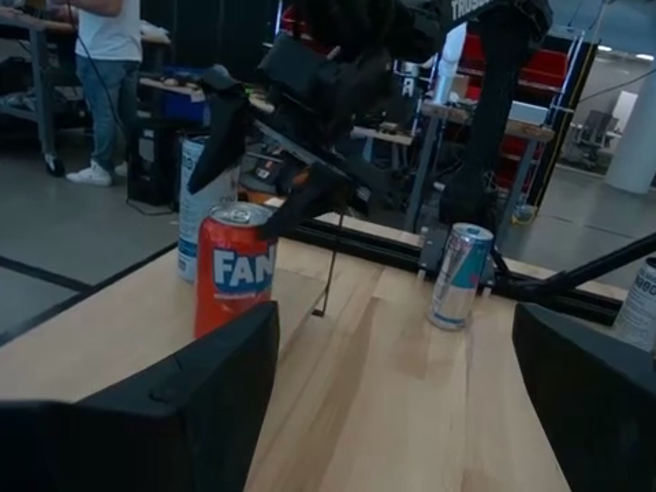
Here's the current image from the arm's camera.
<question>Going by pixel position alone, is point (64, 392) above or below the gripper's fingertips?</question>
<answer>Point (64, 392) appears below the gripper's fingertips in the photo.</answer>
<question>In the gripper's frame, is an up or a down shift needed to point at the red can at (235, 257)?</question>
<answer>Shift down.</answer>
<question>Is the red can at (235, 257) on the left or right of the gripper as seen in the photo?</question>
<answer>It's left for the red can at (235, 257).</answer>
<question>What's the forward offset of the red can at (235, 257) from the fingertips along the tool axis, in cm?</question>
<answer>Something like 23.2 centimetres.</answer>
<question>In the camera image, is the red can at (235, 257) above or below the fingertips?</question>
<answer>The red can at (235, 257) appears above the fingertips in the camera image.</answer>
